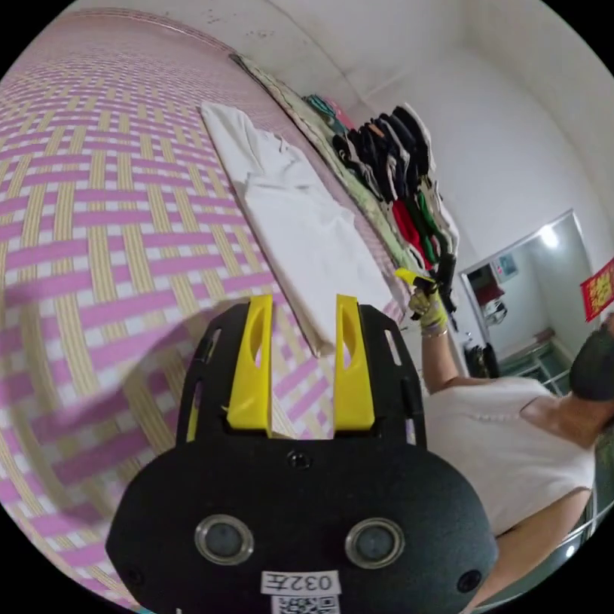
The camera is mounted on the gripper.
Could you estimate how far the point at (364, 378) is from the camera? around 8 cm
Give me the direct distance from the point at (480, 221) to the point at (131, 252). around 212 cm
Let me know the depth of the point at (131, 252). around 12 cm
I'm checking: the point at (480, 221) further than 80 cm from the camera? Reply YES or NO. YES
